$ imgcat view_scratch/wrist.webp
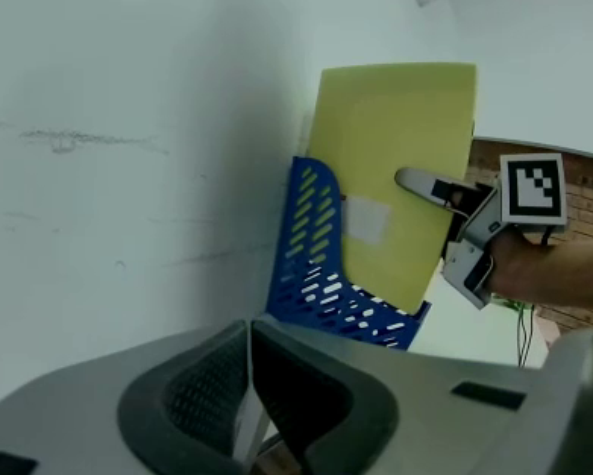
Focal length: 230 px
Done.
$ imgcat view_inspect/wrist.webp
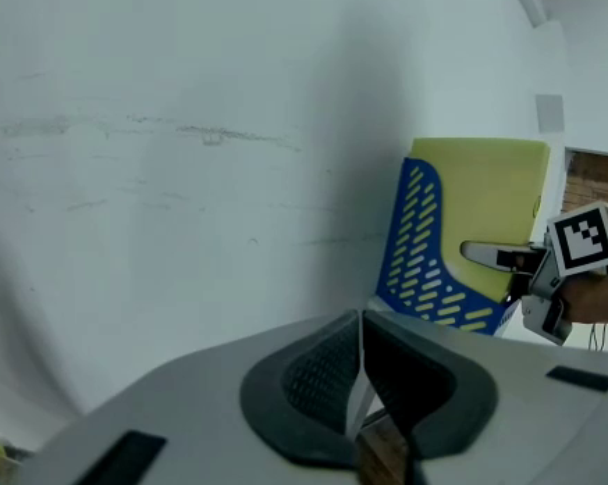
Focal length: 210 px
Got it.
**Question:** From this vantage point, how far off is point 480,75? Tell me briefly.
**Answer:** Point 480,75 lies at roughly 32.8 cm from the camera.

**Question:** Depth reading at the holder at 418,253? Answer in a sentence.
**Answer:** In camera coordinates, the holder at 418,253 has a depth of 32.5 cm.

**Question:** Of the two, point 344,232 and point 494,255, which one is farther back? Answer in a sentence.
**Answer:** Measured from the camera, the farther of point 344,232 and point 494,255 is point 344,232.

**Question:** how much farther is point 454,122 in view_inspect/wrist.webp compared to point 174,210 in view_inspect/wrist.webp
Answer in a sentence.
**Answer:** Measured from the camera, point 454,122 in view_inspect/wrist.webp sits behind point 174,210 in view_inspect/wrist.webp by 9.0 cm.

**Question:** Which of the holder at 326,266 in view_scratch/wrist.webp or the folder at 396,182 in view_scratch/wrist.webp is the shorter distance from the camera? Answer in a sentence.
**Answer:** The holder at 326,266 in view_scratch/wrist.webp and the folder at 396,182 in view_scratch/wrist.webp differ in depth, and the closer of them is the folder.

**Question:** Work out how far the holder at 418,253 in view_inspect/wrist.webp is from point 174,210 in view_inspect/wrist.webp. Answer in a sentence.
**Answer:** The direct distance between the holder at 418,253 in view_inspect/wrist.webp and point 174,210 in view_inspect/wrist.webp works out to 37.3 cm.

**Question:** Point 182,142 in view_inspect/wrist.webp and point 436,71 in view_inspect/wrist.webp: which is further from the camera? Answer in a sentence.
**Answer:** Out of point 182,142 in view_inspect/wrist.webp and point 436,71 in view_inspect/wrist.webp, the one further from the camera is point 436,71 in view_inspect/wrist.webp.

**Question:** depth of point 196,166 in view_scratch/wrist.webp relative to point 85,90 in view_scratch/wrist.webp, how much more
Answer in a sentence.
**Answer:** Point 196,166 in view_scratch/wrist.webp sits deeper in the scene than point 85,90 in view_scratch/wrist.webp, by 12.3 cm.

